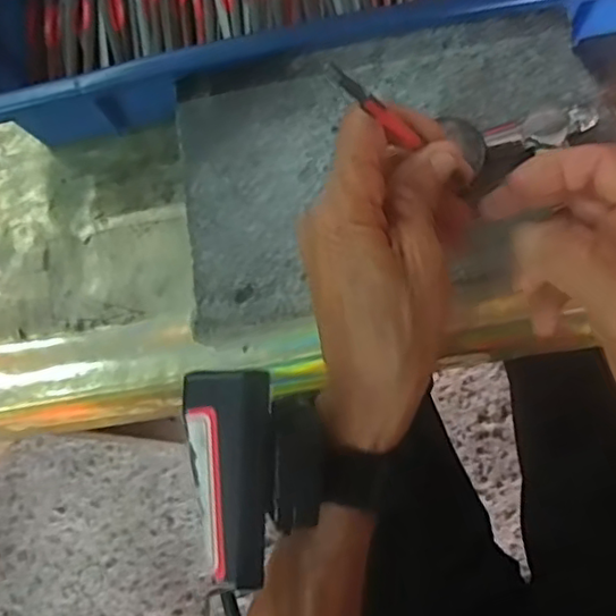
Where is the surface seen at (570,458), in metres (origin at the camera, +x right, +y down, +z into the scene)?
(0.194, 0.109, 0.495)

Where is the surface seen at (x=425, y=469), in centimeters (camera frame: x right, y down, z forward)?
(7.9, 10.4, 44.7)

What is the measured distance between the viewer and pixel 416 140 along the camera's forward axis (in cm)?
25.6

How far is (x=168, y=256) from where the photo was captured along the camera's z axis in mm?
419

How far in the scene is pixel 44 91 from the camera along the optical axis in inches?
14.62

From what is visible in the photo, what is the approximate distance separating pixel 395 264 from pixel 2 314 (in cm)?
28.1

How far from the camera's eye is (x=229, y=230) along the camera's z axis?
0.36m

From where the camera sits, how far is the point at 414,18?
1.260 ft

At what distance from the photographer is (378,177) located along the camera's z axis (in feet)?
0.80

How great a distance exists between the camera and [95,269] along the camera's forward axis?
1.386ft

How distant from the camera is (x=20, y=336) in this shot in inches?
16.42

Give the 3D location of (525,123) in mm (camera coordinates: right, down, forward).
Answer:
(113, -96, 340)

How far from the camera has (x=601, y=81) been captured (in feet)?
1.37

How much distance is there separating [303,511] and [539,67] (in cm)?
27.5
